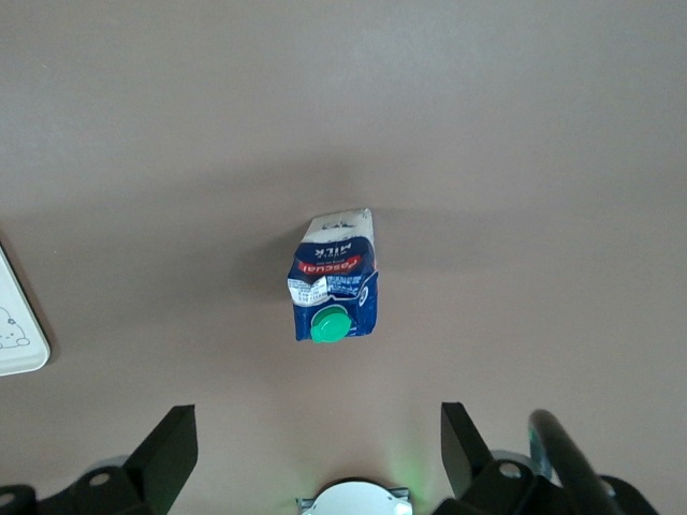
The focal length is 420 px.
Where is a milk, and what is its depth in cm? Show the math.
Location: (334, 280)
Endpoints: (286, 282), (378, 272)
Span in the image = sqrt((378 - 286)**2 + (282 - 272)**2) = 93 px
True span ~ 8.1 cm
Distance = focal length * true span / span in the image = 420 * 8.1 / 93 = 36.6 cm
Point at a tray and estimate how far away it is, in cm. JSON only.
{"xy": [16, 321], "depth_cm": 56.9}
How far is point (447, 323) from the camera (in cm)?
57.6
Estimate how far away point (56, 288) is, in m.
0.558
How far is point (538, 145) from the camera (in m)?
0.490
